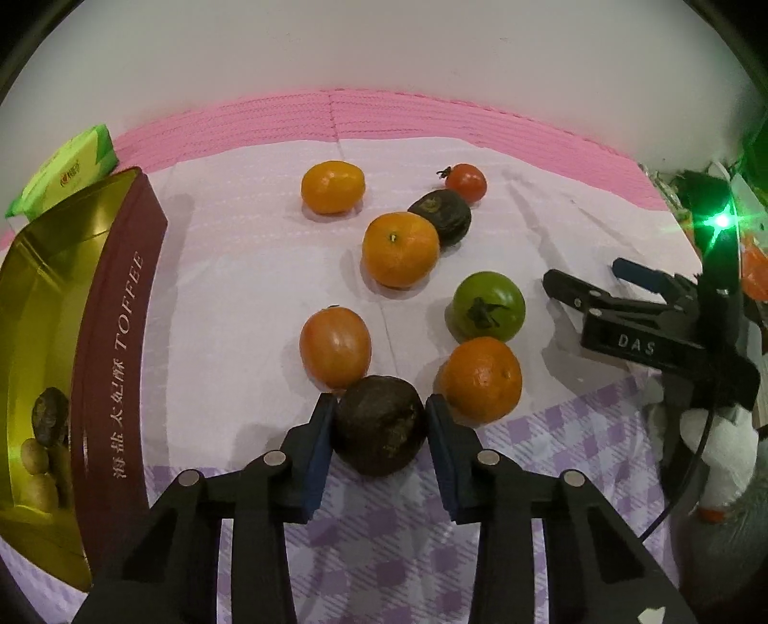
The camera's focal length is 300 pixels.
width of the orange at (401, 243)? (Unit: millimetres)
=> ~38 millimetres
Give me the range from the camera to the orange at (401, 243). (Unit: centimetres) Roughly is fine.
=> ~13 centimetres
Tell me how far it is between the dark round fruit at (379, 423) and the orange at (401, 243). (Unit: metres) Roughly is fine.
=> ~0.08 metres
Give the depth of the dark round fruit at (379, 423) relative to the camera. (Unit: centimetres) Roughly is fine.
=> ~10 centimetres
